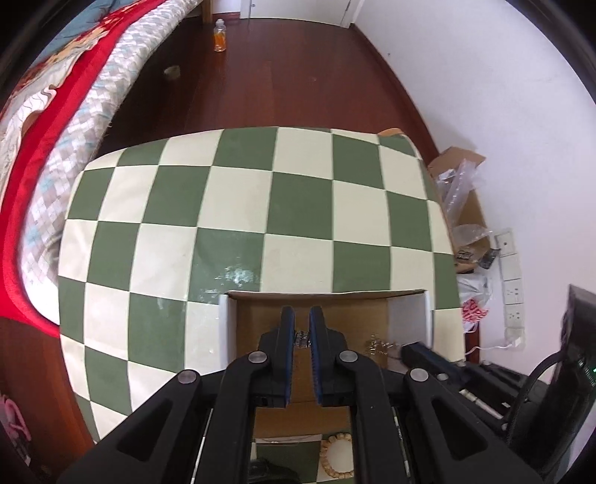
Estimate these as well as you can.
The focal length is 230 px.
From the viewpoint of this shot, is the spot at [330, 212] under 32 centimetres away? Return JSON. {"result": true}
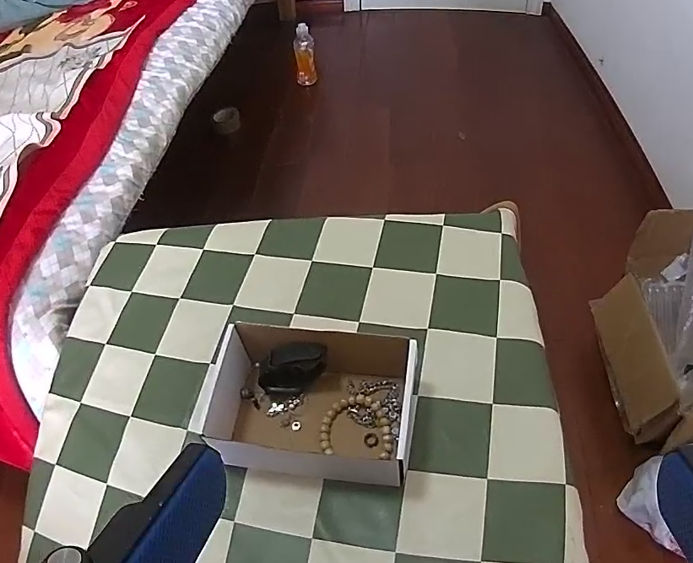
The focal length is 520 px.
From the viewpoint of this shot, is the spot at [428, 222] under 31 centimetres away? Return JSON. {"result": false}
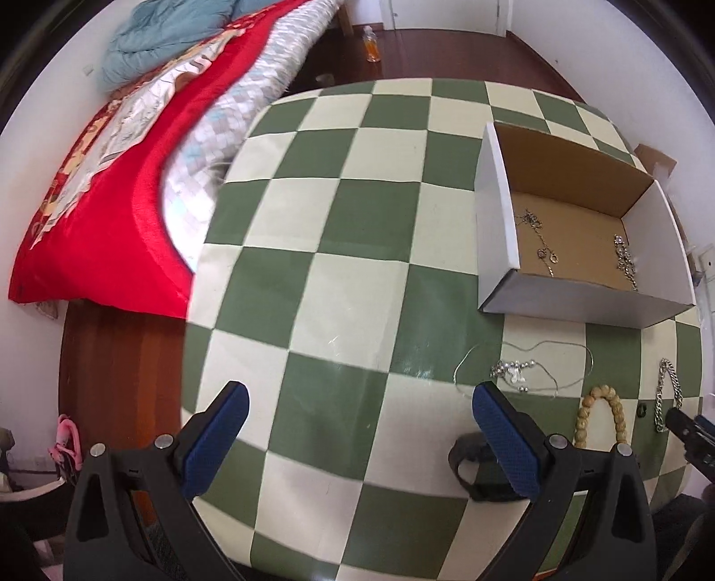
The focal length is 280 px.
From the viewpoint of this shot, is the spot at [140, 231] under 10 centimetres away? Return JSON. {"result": false}
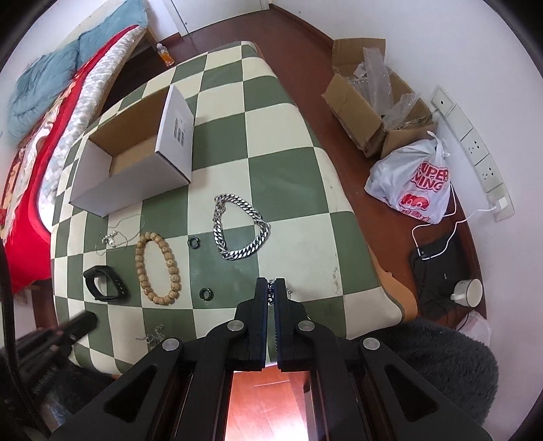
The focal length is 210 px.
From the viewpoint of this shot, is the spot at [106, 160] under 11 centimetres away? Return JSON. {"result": false}
